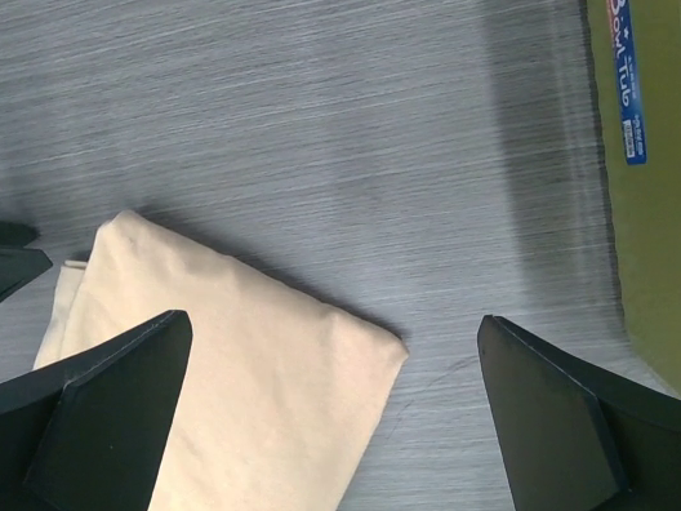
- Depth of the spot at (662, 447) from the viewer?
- 6.4 centimetres.
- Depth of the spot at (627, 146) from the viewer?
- 24.9 centimetres.
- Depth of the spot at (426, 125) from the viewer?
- 33.2 centimetres.
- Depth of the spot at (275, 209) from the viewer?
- 35.5 centimetres.
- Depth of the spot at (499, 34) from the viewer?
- 31.8 centimetres.
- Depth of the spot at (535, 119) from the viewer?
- 32.2 centimetres.
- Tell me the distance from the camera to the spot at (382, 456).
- 37.0 centimetres.
